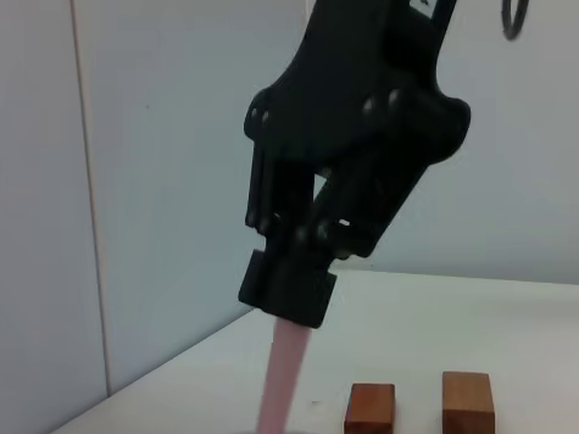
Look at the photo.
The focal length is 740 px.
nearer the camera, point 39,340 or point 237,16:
point 39,340
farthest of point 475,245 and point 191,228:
point 475,245
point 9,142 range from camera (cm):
45.8
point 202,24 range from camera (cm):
65.6
